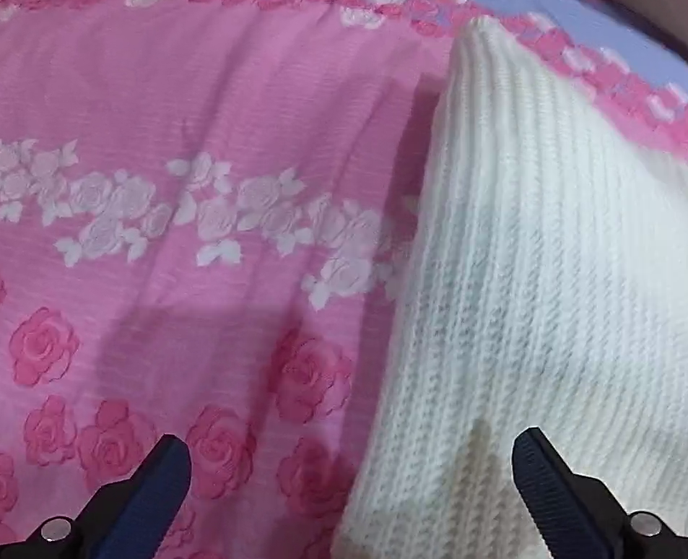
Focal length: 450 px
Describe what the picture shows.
A folded white ribbed knit item lies on pink fabric with a rose pattern, with two dark gripper fingers visible at the bottom of the view.
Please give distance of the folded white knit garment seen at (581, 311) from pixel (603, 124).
109 millimetres
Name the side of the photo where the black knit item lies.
The right side, but the knit item is white, not black.
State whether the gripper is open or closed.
The gripper is open.
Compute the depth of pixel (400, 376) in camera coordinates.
138 millimetres
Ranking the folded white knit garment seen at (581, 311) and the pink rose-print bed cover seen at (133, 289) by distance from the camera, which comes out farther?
The pink rose-print bed cover
